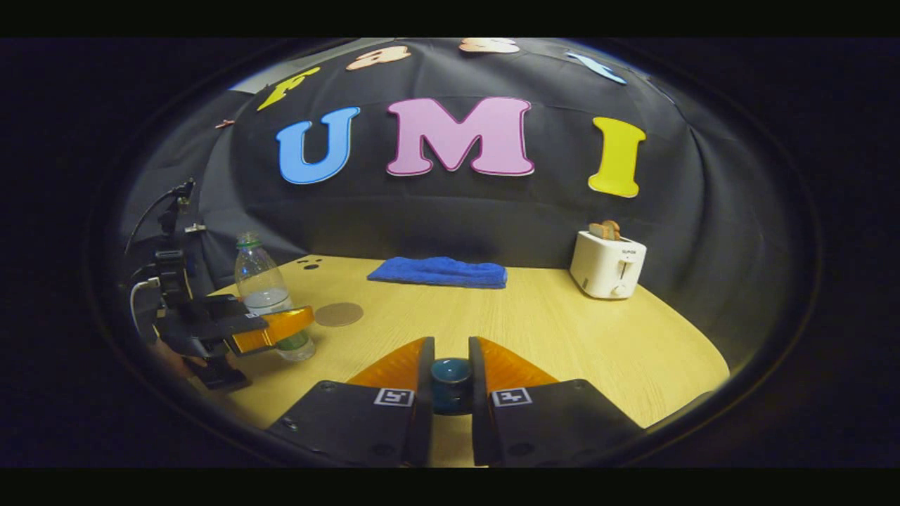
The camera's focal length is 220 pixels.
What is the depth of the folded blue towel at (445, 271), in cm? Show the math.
True span ≈ 36.3 cm
Edge pixels: (378, 267), (507, 276)
Span in pixels = sqrt((507 - 378)^2 + (276 - 267)^2) = 129 px
Depth = focal length * true span / span in pixels = 220 * 36.3 / 129 = 61.9 cm
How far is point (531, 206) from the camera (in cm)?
56.6
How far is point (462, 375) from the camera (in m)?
0.097
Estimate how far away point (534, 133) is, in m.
0.478
